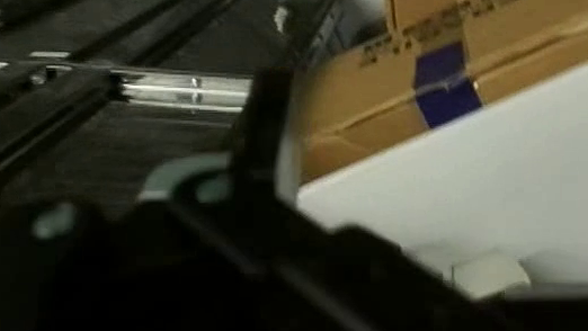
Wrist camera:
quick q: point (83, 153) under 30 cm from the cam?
no
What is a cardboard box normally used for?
Packing, storing or shipping things
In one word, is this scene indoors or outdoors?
Indoors
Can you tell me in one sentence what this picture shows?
A blurry, tilted view past dark gripper parts shows brown cardboard packaging with a strip of blue tape, a plain white surface, and dark structures with a shiny metallic piece.
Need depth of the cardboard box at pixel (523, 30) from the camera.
72.7 cm
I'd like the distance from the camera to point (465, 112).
69.5 cm
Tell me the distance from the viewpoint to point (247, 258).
10.1 cm
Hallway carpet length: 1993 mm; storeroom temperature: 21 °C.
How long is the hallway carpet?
The hallway carpet is 1993 mm long.
